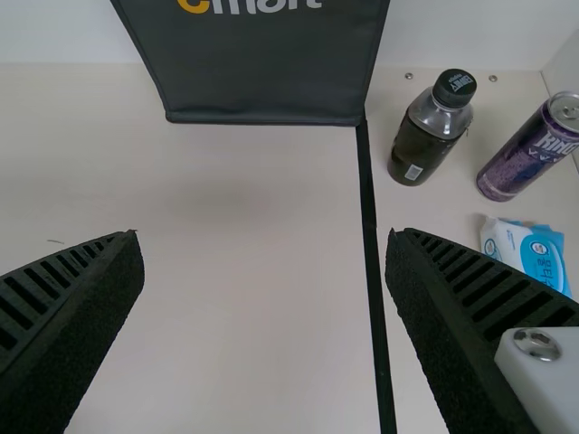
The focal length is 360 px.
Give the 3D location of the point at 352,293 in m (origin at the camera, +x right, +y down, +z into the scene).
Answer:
(0.076, 0.094, 0.436)

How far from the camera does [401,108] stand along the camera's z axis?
1.843ft

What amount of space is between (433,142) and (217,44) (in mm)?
278

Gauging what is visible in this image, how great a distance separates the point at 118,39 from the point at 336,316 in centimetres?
53.0

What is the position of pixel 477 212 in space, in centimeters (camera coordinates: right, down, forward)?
(25.8, -0.6, 48.7)

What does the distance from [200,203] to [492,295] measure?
0.440 metres

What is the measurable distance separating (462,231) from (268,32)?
1.158 feet

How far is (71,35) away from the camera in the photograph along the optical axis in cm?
54.6

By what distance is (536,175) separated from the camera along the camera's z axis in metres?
0.426

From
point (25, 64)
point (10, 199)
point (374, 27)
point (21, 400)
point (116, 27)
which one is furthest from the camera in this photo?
point (25, 64)

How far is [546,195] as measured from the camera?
50.2 cm

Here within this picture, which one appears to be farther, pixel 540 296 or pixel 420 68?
pixel 420 68

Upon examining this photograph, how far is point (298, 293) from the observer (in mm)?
435

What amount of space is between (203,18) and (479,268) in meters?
0.410

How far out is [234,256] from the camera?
1.487ft

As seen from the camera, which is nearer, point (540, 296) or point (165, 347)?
point (540, 296)

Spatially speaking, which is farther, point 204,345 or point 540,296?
point 204,345

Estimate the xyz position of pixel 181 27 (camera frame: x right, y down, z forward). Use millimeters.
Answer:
(-124, -215, 401)

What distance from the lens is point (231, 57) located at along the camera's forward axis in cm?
44.0

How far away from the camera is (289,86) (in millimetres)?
483

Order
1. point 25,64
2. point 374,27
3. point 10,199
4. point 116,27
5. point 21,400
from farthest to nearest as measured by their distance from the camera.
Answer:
point 25,64, point 116,27, point 10,199, point 374,27, point 21,400

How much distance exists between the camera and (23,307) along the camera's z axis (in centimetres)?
7.5

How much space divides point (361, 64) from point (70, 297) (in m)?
0.450
